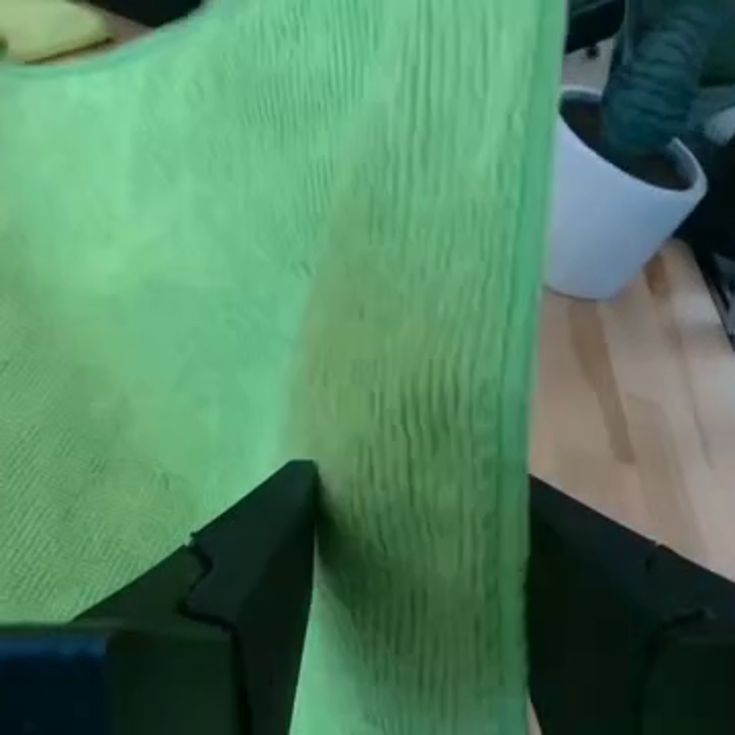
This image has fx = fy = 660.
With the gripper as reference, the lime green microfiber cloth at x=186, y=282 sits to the left.
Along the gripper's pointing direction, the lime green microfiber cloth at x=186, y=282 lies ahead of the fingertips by 5 in.
